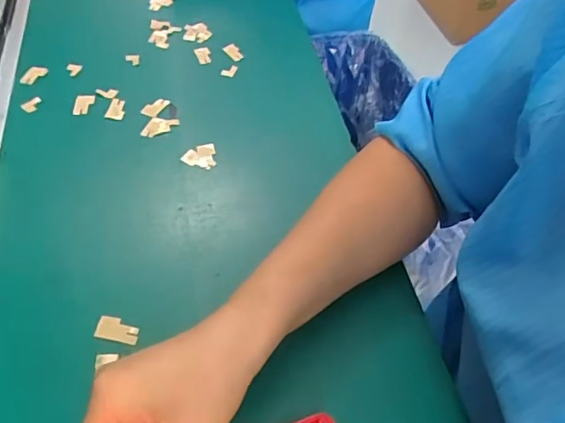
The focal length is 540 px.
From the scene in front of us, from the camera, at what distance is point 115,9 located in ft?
2.015

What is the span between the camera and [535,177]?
26.3 centimetres

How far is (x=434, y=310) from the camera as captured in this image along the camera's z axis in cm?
45.1

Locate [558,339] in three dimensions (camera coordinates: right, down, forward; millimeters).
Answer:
(130, 60, 253)

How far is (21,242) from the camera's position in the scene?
0.518 metres

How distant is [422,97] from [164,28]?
0.328 m

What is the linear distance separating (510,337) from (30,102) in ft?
1.423

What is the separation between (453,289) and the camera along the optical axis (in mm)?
452

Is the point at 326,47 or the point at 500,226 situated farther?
the point at 326,47

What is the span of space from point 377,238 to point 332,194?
0.141ft

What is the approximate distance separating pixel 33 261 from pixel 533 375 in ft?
1.500

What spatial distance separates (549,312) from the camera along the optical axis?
262mm

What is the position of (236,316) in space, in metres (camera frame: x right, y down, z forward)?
(-0.025, 0.057, 0.293)

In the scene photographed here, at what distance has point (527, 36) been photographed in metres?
0.296

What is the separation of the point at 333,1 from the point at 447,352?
696mm

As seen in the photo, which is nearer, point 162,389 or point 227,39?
point 162,389

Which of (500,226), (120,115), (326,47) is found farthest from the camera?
(326,47)

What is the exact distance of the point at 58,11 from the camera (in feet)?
1.930

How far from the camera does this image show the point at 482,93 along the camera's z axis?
32.0cm

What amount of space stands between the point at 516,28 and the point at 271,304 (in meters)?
0.211

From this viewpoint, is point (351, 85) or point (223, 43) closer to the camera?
point (223, 43)

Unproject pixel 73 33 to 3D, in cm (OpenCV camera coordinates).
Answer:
(-21.9, -18.7, 56.4)

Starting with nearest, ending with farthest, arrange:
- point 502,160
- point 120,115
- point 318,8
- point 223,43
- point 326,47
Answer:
point 502,160
point 120,115
point 223,43
point 326,47
point 318,8
